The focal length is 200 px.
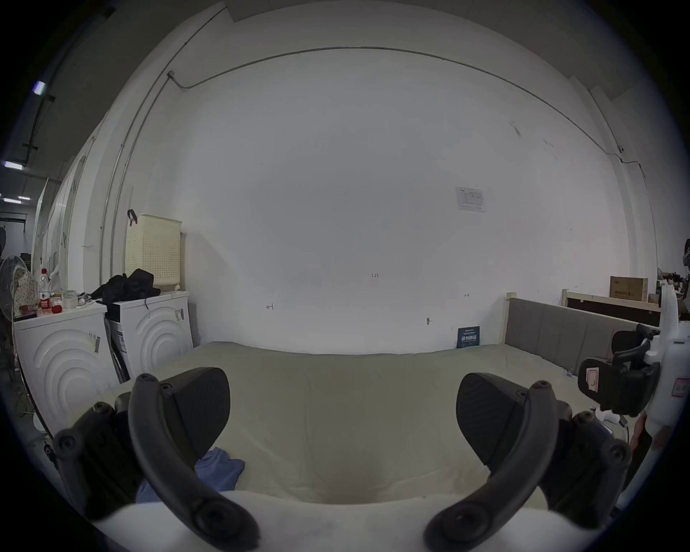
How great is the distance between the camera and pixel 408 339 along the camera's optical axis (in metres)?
1.172

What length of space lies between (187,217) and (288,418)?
151.5cm

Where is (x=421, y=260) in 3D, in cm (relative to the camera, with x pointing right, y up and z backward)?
(45.4, 10.1, -116.2)

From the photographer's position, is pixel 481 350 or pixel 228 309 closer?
pixel 481 350

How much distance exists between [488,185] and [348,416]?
1606 millimetres

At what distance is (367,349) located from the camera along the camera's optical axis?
1178 mm

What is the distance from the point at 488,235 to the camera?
1141 millimetres

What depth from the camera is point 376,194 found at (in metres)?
1.161

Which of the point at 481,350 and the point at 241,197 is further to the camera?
the point at 241,197

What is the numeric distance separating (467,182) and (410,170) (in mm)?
412

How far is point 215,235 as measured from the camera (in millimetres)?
1203

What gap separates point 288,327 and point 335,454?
0.867 metres

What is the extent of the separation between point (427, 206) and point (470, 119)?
98.1cm

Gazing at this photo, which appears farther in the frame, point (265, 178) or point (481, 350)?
point (265, 178)

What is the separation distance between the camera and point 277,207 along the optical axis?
1183 millimetres

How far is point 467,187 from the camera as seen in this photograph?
1138 mm

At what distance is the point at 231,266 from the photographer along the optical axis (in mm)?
1202

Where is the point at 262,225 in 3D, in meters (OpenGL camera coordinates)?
(-0.519, 0.320, -1.189)

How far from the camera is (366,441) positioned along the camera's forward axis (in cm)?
45.0

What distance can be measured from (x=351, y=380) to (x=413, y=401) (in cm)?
29.3

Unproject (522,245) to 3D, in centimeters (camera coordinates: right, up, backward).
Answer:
(131.4, 22.9, -112.9)
